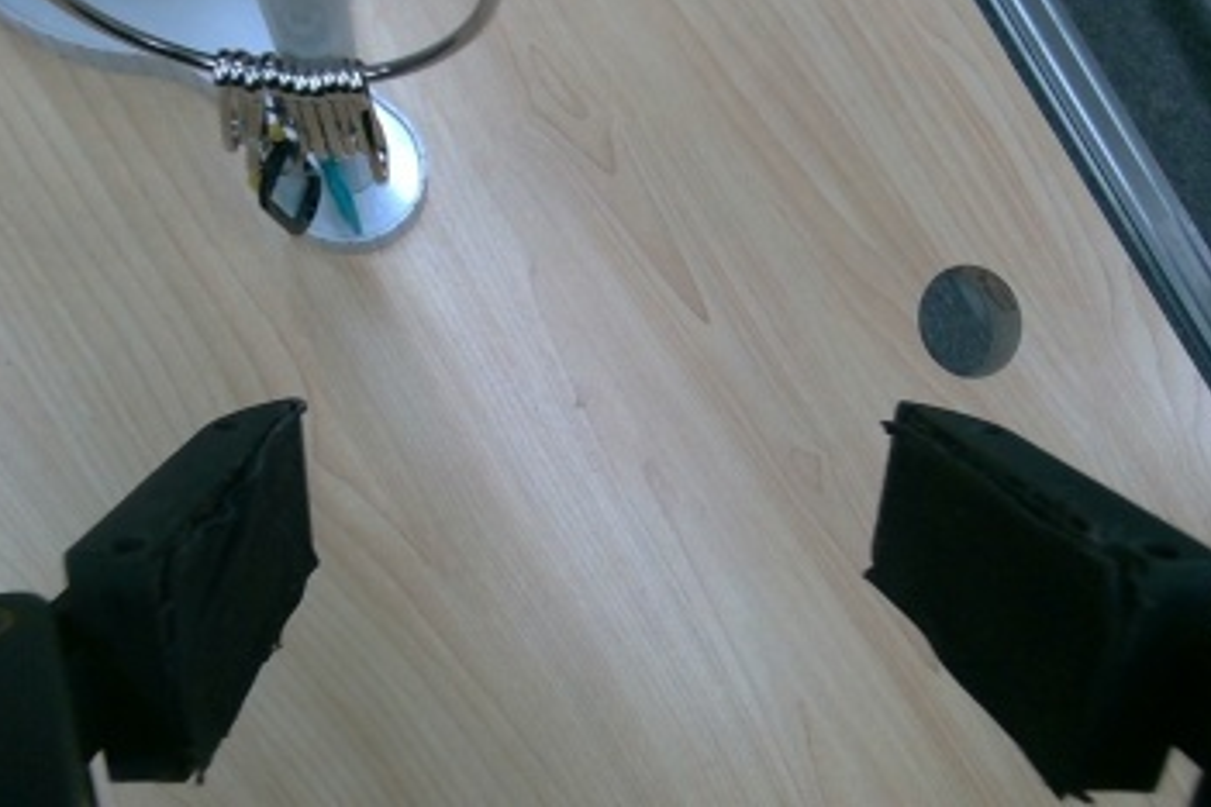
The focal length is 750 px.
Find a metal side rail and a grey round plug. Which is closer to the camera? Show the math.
Metal side rail: at (1126, 136), depth ≈ 100.9 cm
Grey round plug: at (971, 322), depth ≈ 32.6 cm
Depths: 32.6 < 100.9
Answer: grey round plug
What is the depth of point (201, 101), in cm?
28.1
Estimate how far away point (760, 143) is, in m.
0.31
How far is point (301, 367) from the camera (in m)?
0.28
